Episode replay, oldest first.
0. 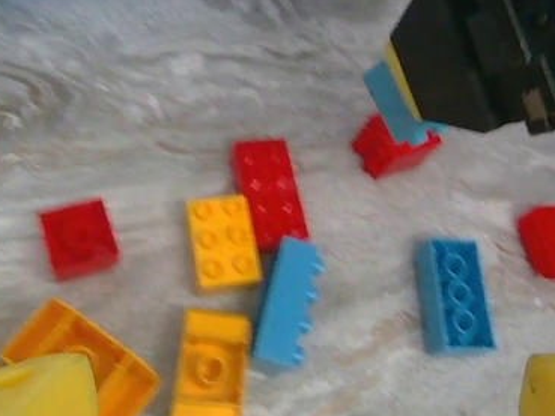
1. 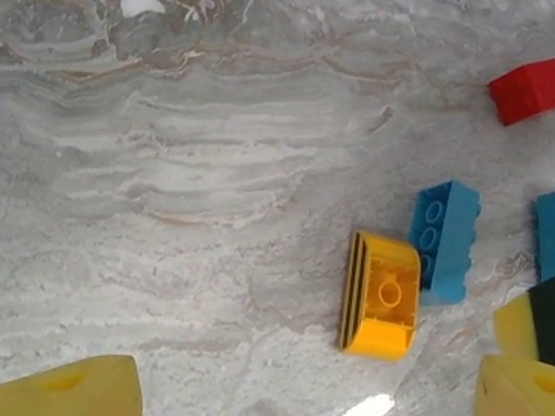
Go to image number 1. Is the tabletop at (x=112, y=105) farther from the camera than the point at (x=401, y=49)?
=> No
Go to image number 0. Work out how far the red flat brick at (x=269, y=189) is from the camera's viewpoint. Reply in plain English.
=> Roughly 13.0 inches.
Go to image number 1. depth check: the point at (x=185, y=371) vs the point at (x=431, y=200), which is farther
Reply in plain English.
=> That would be the point at (x=431, y=200).
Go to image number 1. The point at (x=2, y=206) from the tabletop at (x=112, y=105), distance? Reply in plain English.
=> Straight line: 2.6 inches.
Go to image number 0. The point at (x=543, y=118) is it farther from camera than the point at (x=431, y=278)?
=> No
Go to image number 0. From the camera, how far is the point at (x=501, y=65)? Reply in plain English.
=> Somewhere near 6.7 inches.
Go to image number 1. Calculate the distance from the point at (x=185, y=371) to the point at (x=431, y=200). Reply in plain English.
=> Close to 6.3 inches.
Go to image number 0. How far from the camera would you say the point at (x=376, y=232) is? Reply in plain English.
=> 14.1 inches or so.
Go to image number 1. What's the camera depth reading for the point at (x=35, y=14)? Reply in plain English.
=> It's 10.7 inches away.
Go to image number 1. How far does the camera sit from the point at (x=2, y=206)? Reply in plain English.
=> Close to 9.9 inches.
